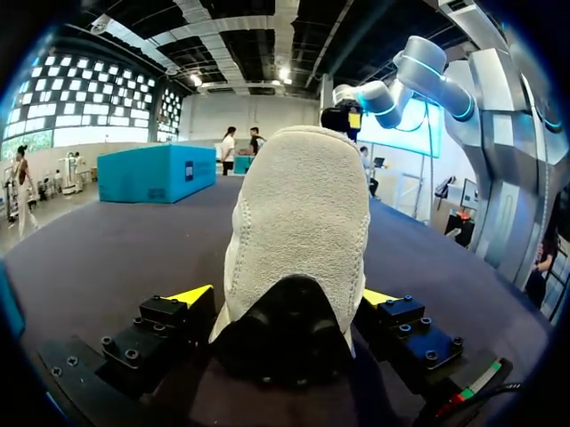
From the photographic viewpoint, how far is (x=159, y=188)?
1.212 feet

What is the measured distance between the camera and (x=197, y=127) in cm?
628.7

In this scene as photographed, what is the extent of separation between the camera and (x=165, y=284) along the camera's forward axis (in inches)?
5.51

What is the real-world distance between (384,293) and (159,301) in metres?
0.182

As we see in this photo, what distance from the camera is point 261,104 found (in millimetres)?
6373

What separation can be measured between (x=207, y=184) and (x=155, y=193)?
0.817 ft

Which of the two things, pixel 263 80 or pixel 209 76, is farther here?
pixel 263 80

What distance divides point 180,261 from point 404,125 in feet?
7.410

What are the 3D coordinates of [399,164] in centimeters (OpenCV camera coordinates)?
(222.0, -103.4, 301.4)

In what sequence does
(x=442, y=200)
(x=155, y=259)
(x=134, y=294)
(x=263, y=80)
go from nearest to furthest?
(x=134, y=294)
(x=155, y=259)
(x=442, y=200)
(x=263, y=80)

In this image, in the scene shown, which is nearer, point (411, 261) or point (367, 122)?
point (411, 261)

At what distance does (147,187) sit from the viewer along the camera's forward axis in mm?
366

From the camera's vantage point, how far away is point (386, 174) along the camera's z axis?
3.283 metres

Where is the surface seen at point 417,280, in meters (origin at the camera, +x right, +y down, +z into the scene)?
(0.157, 0.074, 0.172)

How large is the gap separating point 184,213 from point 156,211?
0.074 meters

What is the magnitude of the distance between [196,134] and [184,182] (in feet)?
24.378

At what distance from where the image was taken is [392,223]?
384mm

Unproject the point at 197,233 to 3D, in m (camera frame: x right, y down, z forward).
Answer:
(-0.126, 0.023, 0.254)

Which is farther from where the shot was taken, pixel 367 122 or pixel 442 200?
pixel 442 200

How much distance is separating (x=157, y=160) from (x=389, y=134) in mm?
2099

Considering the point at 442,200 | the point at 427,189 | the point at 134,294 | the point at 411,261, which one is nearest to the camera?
the point at 134,294

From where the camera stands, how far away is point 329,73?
4.174m

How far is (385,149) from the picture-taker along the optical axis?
3387 mm
